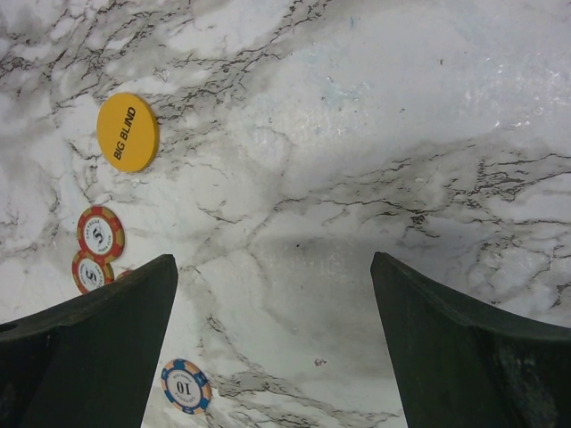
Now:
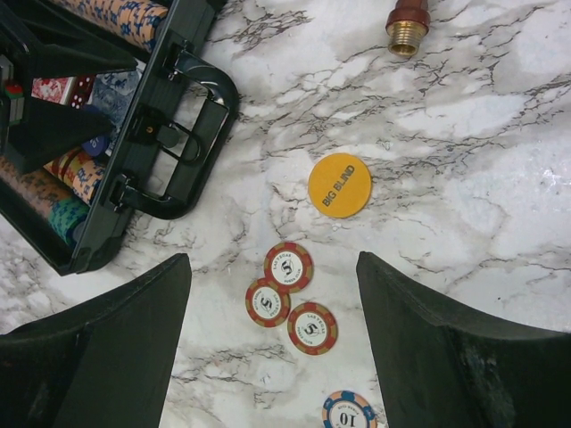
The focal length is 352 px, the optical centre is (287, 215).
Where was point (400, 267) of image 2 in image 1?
[200, 220]
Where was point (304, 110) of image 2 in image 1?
[79, 43]
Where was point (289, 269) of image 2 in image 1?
[100, 237]
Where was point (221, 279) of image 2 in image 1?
[50, 255]
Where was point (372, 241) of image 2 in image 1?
[170, 194]
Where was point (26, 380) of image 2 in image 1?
on the gripper
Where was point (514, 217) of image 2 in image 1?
[300, 145]
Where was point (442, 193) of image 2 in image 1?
[225, 126]
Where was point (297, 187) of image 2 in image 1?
[92, 141]
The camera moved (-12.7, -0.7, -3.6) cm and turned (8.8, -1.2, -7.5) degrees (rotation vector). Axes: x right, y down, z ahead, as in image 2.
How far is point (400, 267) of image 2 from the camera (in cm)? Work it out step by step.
Match in image 1: (200, 220)
Lens distortion: small
Corrected for the turn = (200, 220) rotated by (-8.8, 1.2, 7.5) degrees = (203, 263)
Shift in x = 203 − 400 = -197 px
Pixels from centre = 203 − 287 = -84 px
Depth = (focal length × move right − pixels from centre × move ahead) / shift = (352 × (-12.7) − (-84) × (-3.6)) / (-197) = (-4470.4 − 302.4) / (-197) = -4772.8 / (-197) = 24.2 cm
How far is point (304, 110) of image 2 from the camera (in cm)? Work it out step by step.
Match in image 1: (79, 43)
Lens distortion: small
Corrected for the turn = (79, 43) rotated by (-8.8, 1.2, 7.5) degrees = (121, 84)
Shift in x = 121 − 304 = -183 px
Pixels from centre = 121 − 287 = -166 px
Depth = (focal length × move right − pixels from centre × move ahead) / shift = (352 × (-12.7) − (-166) × (-3.6)) / (-183) = (-4470.4 − 597.6) / (-183) = -5068 / (-183) = 27.7 cm
